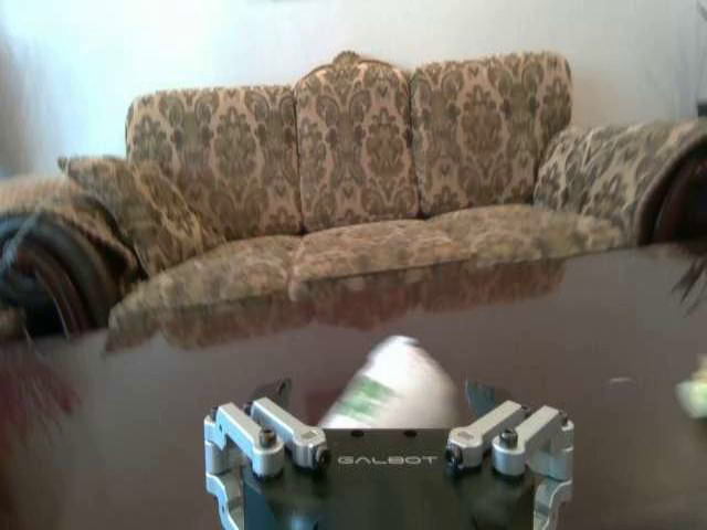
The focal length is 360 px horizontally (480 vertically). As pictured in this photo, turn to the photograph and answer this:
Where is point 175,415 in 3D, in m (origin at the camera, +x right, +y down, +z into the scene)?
(-0.202, 0.121, 0.397)

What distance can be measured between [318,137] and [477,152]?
2.279 ft

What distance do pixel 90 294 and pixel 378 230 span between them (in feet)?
3.00

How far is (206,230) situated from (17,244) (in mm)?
544

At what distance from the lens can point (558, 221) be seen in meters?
1.17

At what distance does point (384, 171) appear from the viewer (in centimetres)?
156.8

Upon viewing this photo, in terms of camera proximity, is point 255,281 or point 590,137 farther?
point 590,137

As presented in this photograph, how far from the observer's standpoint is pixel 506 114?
1569mm

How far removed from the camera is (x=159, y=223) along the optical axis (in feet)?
3.89

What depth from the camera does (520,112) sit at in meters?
1.57

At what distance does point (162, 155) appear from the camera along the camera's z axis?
150.6 cm

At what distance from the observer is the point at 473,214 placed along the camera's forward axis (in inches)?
55.89

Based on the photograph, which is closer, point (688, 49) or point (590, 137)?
point (590, 137)

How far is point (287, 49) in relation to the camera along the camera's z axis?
1.77 meters

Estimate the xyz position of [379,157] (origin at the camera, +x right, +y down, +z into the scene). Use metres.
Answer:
(0.098, -0.370, 1.570)

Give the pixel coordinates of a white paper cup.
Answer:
(389, 384)

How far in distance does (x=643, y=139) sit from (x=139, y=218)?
163.8 cm

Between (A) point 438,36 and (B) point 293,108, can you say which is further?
(A) point 438,36
